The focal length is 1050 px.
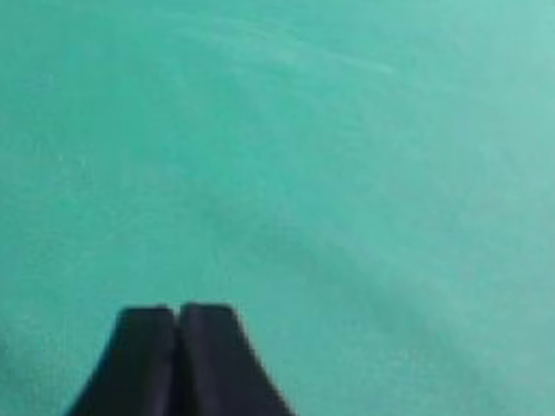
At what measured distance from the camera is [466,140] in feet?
1.234

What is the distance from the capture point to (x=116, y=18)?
361mm

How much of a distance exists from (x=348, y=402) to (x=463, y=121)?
0.131 m

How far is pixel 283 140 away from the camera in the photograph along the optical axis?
0.347m

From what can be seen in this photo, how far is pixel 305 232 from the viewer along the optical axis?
325mm

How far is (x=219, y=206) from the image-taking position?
32.2 cm

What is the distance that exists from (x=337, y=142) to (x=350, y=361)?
3.27 inches

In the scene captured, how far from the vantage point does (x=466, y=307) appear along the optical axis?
32.8cm

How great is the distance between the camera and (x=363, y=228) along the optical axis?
1.094 feet

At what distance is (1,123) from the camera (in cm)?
31.7

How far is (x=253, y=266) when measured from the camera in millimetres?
313

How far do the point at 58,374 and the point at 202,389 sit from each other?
0.181m

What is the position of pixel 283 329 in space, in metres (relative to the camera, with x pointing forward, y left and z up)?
(0.302, -0.001, -0.034)

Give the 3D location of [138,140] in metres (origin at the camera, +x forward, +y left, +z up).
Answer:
(0.328, 0.044, 0.021)

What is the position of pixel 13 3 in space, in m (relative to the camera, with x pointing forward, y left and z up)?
(0.352, 0.090, 0.070)

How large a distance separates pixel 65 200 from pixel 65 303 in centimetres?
3.6

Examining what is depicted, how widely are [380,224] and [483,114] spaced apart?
77 millimetres
